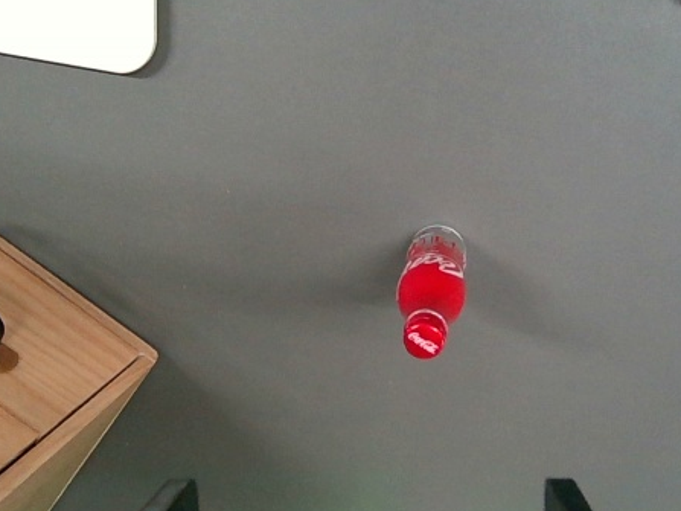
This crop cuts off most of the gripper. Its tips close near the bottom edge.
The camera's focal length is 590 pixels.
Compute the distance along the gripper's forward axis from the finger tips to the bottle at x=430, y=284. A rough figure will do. About 26 cm, forward only.
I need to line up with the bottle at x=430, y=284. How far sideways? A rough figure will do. About 3 cm right, I think.
